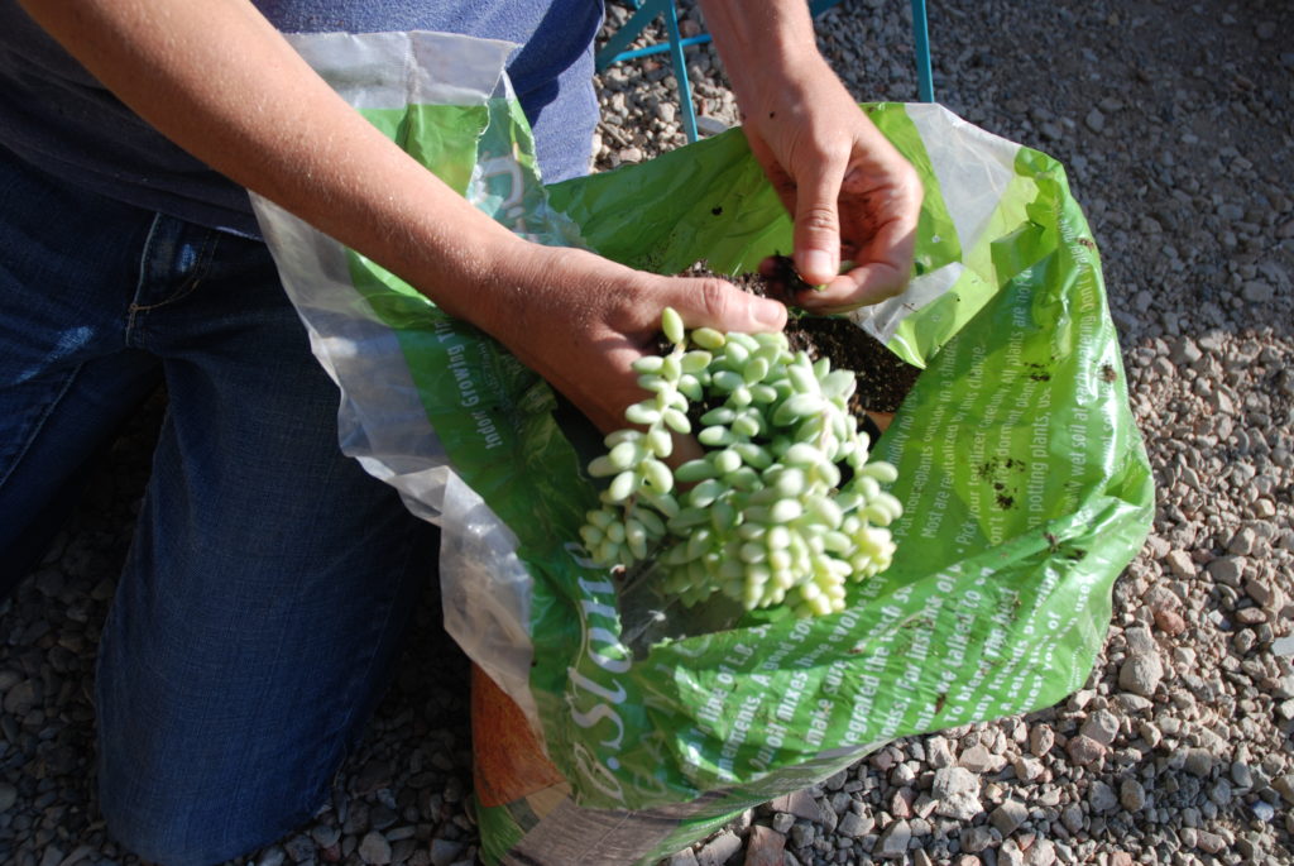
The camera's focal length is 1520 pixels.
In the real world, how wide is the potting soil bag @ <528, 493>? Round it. Around 45 cm.
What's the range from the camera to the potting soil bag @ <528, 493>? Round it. Around 87 cm.
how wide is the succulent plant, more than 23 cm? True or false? False.
